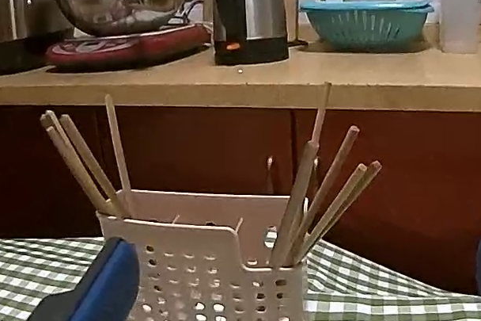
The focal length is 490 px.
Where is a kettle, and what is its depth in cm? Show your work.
Pixel: (251, 32)
Edge pixels: (214, 4), (283, 0)
Size in pixels = sqrt((283 - 214)**2 + (4 - 0)**2) = 69 px
True size ~ 13.5 cm
Depth = focal length * true size / size in pixels = 490 * 13.5 / 69 = 95.9 cm
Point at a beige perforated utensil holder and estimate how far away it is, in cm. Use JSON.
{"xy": [212, 296], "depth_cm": 39.6}
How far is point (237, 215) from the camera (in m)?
0.439
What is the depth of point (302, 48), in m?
1.100
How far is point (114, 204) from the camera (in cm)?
42.1
